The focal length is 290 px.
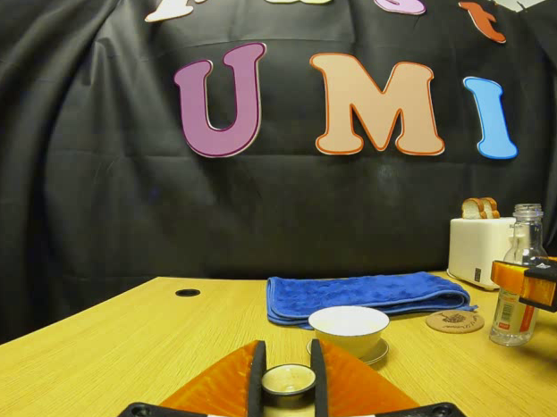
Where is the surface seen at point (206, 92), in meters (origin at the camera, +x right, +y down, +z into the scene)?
(-0.186, -0.342, 0.669)

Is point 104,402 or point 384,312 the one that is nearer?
point 104,402

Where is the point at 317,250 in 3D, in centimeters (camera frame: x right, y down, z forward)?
(9.5, 11.5, 68.0)

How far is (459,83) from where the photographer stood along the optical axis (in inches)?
25.43

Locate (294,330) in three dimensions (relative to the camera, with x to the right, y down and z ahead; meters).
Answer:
(0.021, 0.193, 0.363)

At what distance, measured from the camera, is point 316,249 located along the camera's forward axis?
68.0 cm

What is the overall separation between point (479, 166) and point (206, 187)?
73.0 cm

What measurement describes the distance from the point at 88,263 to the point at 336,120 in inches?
29.27

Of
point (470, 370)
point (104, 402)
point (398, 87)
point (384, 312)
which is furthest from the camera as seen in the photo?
point (398, 87)

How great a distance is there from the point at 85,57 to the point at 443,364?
1.131 metres

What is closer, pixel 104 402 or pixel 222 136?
pixel 104 402

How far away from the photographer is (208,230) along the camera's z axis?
2.247 feet

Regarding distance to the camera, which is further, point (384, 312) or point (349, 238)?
point (349, 238)

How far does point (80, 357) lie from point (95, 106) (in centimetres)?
71.2

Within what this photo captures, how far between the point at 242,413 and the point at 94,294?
724 millimetres

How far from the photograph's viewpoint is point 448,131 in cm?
64.7

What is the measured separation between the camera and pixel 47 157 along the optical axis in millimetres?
560

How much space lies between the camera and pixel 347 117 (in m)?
0.653

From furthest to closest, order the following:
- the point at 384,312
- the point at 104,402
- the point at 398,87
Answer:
1. the point at 398,87
2. the point at 384,312
3. the point at 104,402

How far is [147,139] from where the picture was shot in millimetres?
683

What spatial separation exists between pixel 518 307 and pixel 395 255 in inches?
17.88

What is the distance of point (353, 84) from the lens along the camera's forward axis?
65.4 cm

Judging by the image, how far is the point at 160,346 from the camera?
0.978 ft
